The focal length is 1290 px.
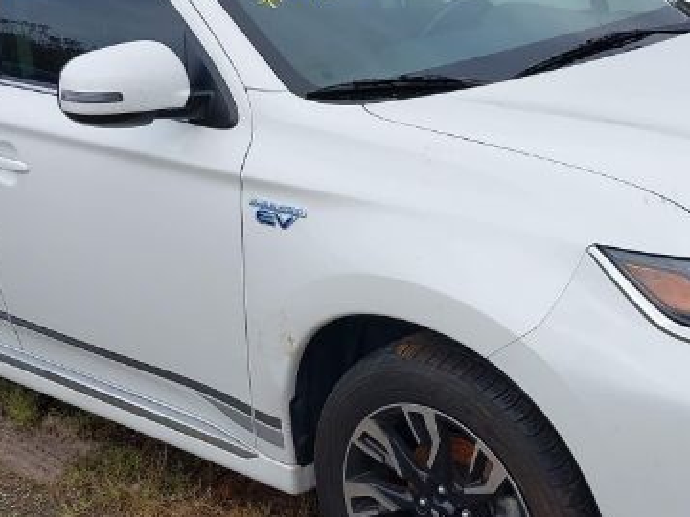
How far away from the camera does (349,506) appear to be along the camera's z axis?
9.71 ft

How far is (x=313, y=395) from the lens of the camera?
3.04 metres

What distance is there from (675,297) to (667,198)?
0.21 metres

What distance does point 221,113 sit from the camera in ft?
9.91

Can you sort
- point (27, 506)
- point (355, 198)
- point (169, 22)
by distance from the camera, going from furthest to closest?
point (27, 506) → point (169, 22) → point (355, 198)

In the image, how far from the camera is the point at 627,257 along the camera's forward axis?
2334 mm

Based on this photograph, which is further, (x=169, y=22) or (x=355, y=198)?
(x=169, y=22)

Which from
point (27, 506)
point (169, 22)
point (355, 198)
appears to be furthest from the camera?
point (27, 506)

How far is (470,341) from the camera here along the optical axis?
2.50 metres

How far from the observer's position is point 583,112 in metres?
2.76

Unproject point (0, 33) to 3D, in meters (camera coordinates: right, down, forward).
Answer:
(-0.98, -0.65, 3.73)

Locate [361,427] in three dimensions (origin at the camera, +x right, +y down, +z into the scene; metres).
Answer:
(0.04, 0.37, 2.84)

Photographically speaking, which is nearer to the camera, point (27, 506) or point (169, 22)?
point (169, 22)

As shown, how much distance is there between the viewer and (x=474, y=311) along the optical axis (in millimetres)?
2473

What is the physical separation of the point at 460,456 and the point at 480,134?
68cm

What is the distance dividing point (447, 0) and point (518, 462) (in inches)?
53.7

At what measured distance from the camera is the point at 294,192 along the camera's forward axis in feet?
9.29

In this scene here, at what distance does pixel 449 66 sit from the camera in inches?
121

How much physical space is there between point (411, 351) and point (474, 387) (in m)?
0.19

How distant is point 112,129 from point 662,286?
1534 mm

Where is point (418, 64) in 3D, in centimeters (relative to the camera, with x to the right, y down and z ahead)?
(18, -47, 308)

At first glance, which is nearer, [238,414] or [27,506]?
[238,414]

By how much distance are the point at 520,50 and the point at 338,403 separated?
3.31ft
